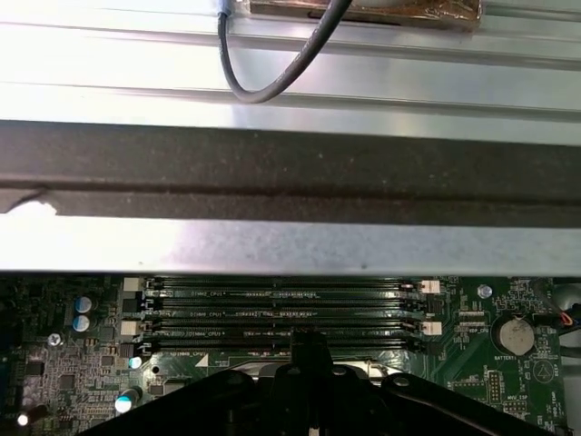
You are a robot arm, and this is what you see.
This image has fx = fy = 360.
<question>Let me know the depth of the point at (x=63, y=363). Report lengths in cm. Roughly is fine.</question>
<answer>18cm</answer>
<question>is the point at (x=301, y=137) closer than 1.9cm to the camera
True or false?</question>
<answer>False</answer>
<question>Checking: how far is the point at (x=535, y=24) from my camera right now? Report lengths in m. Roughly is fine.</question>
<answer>0.26m</answer>
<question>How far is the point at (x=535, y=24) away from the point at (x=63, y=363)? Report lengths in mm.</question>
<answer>378mm</answer>
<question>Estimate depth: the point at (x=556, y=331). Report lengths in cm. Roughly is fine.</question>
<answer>21cm</answer>
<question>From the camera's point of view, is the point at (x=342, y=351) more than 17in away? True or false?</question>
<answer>False</answer>
